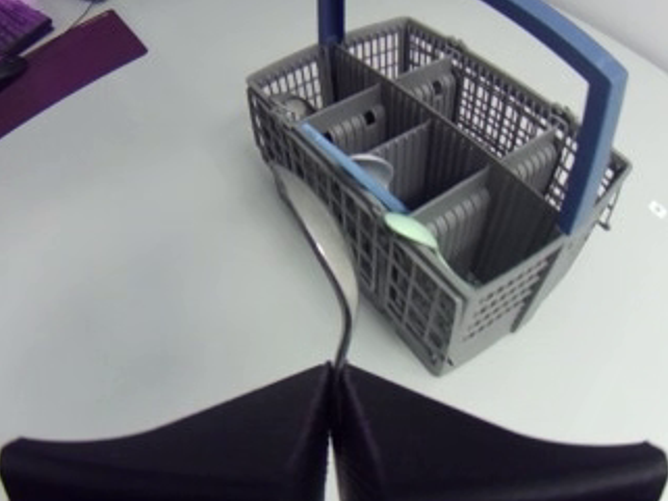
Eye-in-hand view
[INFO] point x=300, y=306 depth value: 13.4 inches
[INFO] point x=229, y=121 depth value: 18.5 inches
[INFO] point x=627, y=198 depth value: 14.8 inches
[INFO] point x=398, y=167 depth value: 11.5 inches
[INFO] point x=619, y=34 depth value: 21.6 inches
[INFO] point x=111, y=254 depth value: 15.0 inches
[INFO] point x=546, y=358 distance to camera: 11.8 inches
